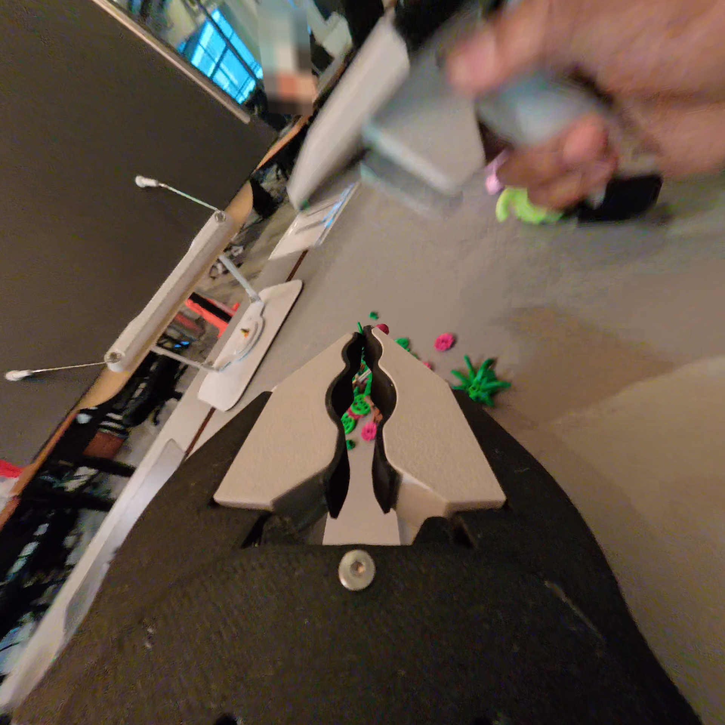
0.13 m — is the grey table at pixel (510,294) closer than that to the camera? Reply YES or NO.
NO.

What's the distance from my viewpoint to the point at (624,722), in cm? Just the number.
3.7

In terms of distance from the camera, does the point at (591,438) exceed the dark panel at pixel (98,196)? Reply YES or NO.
NO.

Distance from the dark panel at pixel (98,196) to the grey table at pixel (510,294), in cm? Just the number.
41.9

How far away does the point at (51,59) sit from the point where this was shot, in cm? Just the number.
31.1

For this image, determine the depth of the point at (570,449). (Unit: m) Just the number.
0.147

